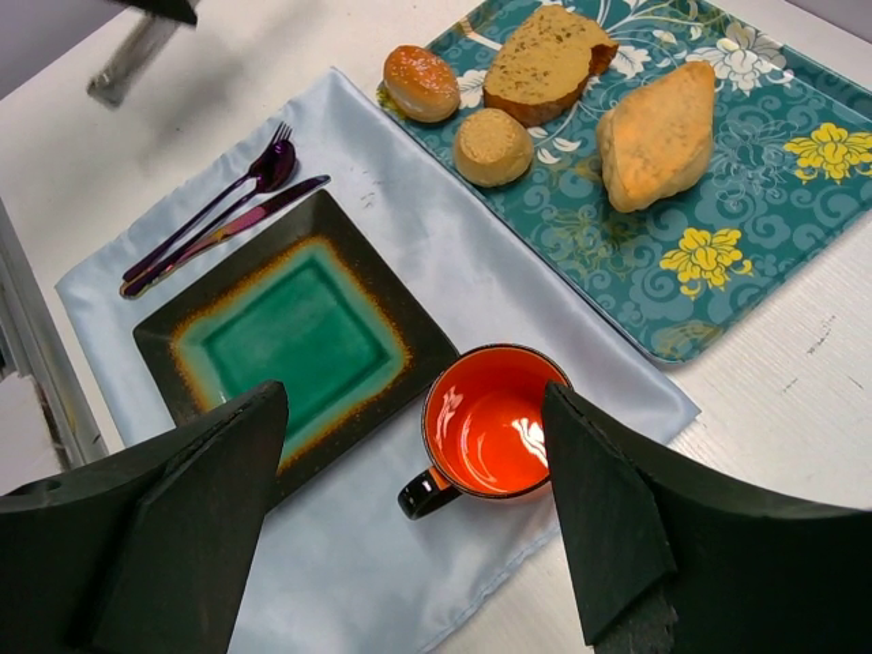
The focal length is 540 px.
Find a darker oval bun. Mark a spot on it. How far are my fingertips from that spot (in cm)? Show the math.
Where the fingertips would meet: at (413, 394), depth ≈ 14.9 cm
Darker oval bun: at (420, 82), depth ≈ 45.9 cm
Ahead = object depth - fingertip depth = 45.9 - 14.9 = 31.0 cm
Right of the fingertips ≈ -0.8 cm
Down from the fingertips ≈ -23.5 cm
Total distance = √(ahead² + right² + down²) = √(31.0² + (-0.8)² + (-23.5)²) = 38.9 cm
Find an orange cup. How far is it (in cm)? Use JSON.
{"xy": [497, 423], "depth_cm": 36.6}
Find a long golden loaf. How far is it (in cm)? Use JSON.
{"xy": [657, 134], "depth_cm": 37.5}
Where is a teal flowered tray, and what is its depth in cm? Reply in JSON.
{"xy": [763, 218], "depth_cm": 39.0}
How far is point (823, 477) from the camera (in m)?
0.33
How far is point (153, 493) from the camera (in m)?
0.08
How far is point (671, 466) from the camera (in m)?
0.09
